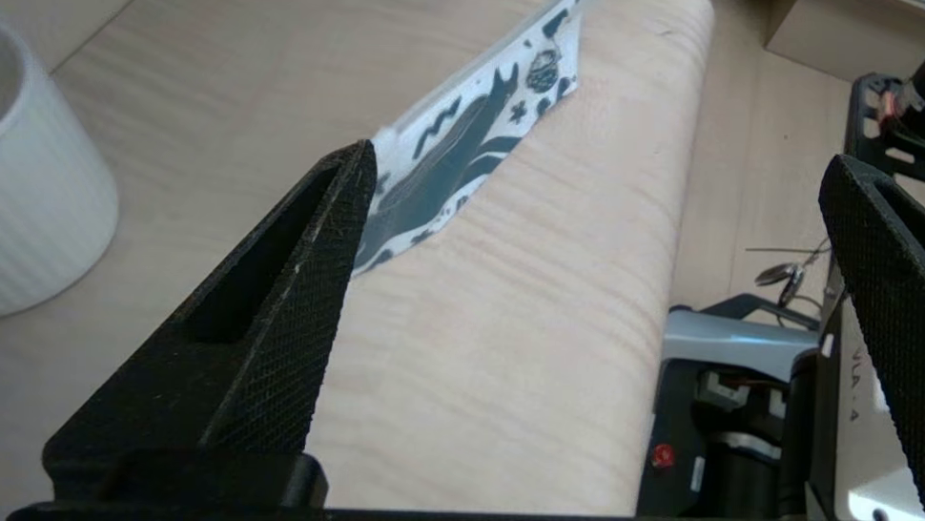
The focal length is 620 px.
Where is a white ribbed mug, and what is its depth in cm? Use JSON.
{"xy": [26, 178], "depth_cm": 23.0}
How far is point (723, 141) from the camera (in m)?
1.44
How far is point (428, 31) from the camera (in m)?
0.41
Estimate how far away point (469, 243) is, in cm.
32.5
